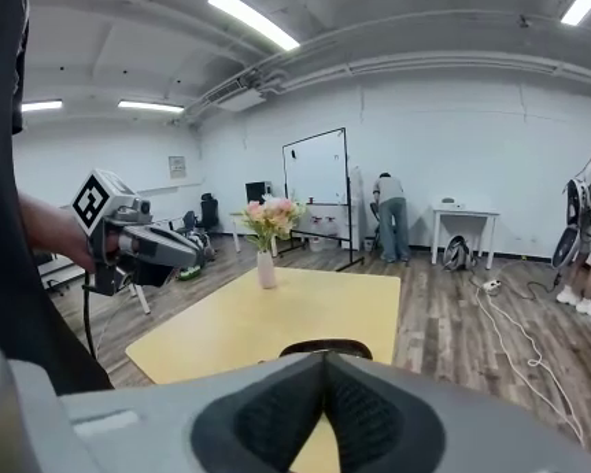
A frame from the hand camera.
### Camera distance of pixel (x=495, y=361), in meters?
0.83 meters

### Given 2 meters, is pixel (x=303, y=89) nearer the camera than that?
no

### From this vantage point, how far off is pixel (x=372, y=206), in meters?
3.02 meters

### Let me know the depth of pixel (x=243, y=139). Answer in meters.
4.69 meters

### How much is the distance from pixel (x=243, y=139) to pixel (x=346, y=159), in meters?
3.29 meters

### I want the one farther from the camera, pixel (x=346, y=159) or pixel (x=394, y=143).
pixel (x=394, y=143)

